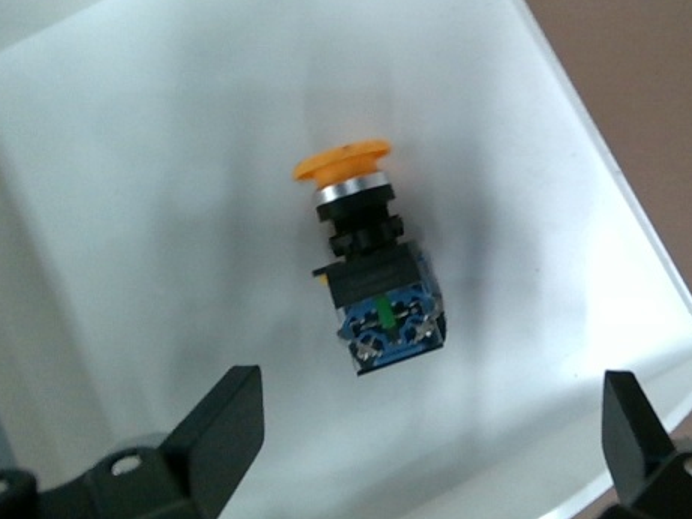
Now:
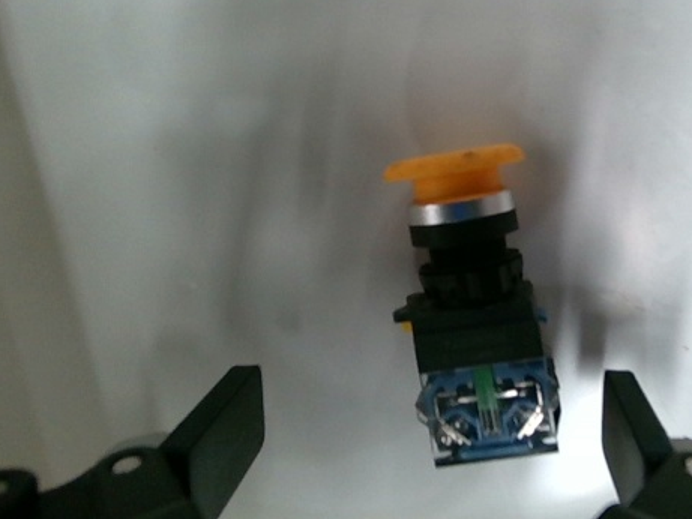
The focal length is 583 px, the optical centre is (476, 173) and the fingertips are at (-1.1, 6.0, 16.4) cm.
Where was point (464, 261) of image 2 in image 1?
[356, 223]
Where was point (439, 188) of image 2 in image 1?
[330, 174]
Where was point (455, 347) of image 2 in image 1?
[358, 285]
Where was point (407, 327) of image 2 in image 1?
[323, 278]
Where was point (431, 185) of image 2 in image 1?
[324, 173]
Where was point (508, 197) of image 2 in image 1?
[382, 175]
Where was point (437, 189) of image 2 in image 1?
[329, 176]
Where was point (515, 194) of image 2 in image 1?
[389, 173]
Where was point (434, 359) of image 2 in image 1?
[345, 297]
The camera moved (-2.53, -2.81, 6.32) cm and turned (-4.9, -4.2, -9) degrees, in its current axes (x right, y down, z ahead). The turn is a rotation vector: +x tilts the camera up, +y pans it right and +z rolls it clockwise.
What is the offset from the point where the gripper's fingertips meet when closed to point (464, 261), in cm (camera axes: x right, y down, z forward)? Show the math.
Match in image 1: (356, 223)
Lens distortion: small
Without the rotation = (356, 223) rotated by (4.9, 4.2, 9) degrees = (398, 157)
Parallax in y = 157 - 261 = -104 px
Pixels from centre = 157 - 173 = -16 px
Depth = (focal length * move down - pixels from centre * move ahead) / parallax = (583 * (-2.81) - (-16) * 6.32) / (-104) = (-1638.23 - (-101.12)) / (-104) = -1537.11 / (-104) = 14.8 cm
Right of the camera = (x - centre x) * depth / focal length = (464 - 476) * 14.8 / 583 = -0.3 cm
Down from the camera = (y - centre y) * depth / focal length = (261 - 173) * 14.8 / 583 = 2.2 cm
Offset = (right, down, depth) - fingertips = (-0.3, 2.2, 14.8) - (-1.1, 6.0, 16.4) = (0.8, -3.8, -1.6) cm
If I closed now, would that point be between the fingertips? no
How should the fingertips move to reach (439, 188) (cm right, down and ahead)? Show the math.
Match in image 1: (330, 174)
Lens distortion: small
Without the rotation = (330, 174) rotated by (4.9, 4.2, 9) degrees = (379, 105)
Parallax in y = 105 - 188 = -83 px
Pixels from centre = 105 - 173 = -68 px
Depth = (focal length * move down - pixels from centre * move ahead) / parallax = (583 * (-2.81) - (-68) * 6.32) / (-83) = (-1638.23 - (-429.76)) / (-83) = -1208.47 / (-83) = 14.6 cm
Right of the camera = (x - centre x) * depth / focal length = (439 - 476) * 14.6 / 583 = -0.9 cm
Down from the camera = (y - centre y) * depth / focal length = (188 - 173) * 14.6 / 583 = 0.4 cm
Offset = (right, down, depth) - fingertips = (-0.9, 0.4, 14.6) - (-1.1, 6.0, 16.4) = (0.2, -5.6, -1.8) cm
If I closed now, would that point be between the fingertips? no
